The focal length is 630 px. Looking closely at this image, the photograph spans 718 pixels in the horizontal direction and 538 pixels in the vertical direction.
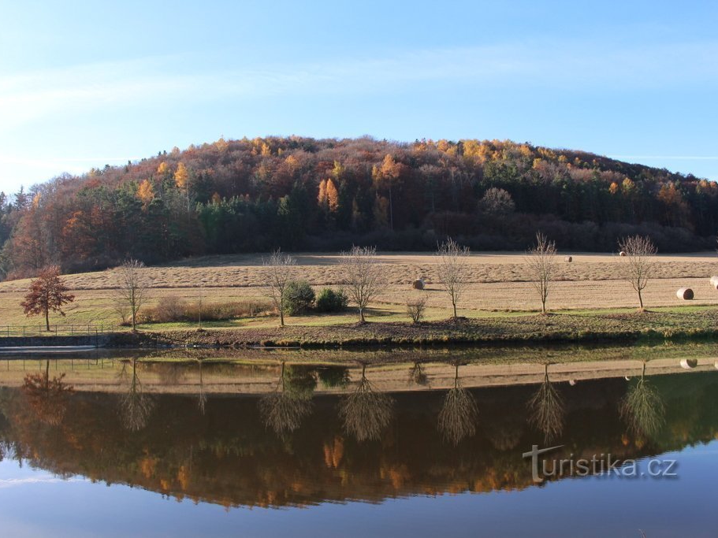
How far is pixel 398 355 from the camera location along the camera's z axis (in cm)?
3303

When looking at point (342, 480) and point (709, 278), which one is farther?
point (709, 278)

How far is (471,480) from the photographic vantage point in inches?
520

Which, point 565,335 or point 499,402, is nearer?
point 499,402

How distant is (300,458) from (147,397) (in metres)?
10.5

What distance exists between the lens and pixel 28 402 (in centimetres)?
2314

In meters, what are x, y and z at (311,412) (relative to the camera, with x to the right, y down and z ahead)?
(-1.50, 4.55, 19.86)

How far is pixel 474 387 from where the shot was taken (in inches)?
901

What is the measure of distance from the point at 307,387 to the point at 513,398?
7.98 metres

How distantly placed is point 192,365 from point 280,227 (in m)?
47.2

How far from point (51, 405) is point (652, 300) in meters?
38.0

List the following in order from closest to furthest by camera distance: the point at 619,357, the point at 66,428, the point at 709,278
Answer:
the point at 66,428 → the point at 619,357 → the point at 709,278

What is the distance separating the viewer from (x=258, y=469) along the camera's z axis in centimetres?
1438

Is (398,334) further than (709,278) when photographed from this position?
No

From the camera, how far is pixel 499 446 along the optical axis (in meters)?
15.5

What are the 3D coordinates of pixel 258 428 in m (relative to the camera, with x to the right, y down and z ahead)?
(-2.89, 4.61, 18.01)

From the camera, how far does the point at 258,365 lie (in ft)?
102

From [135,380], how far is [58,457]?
37.6ft

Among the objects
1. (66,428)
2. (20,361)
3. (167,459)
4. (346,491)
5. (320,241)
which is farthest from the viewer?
(320,241)

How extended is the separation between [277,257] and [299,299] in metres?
5.13

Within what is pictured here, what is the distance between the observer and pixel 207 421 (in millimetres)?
19203

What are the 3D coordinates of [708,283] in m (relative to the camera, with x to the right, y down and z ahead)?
(27.19, 1.11, 49.47)

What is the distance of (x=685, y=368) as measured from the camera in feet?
86.4
